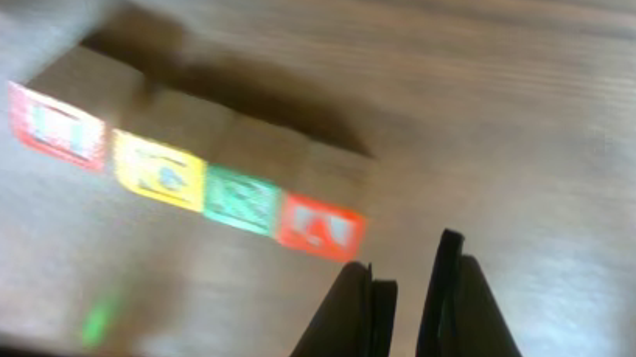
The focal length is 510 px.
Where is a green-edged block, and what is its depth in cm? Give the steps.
Position in the image: (241, 197)
Edge pixels: (205, 190), (278, 212)
Span in pixels = √((278 − 205)² + (212 − 190)²) = 76 px
Real span ≈ 2.8 cm
Depth = focal length × real span / span in pixels = 510 × 2.8 / 76 = 18.8 cm
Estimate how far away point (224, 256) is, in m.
0.261
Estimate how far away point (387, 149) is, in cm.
20.0
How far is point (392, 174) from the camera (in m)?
0.208
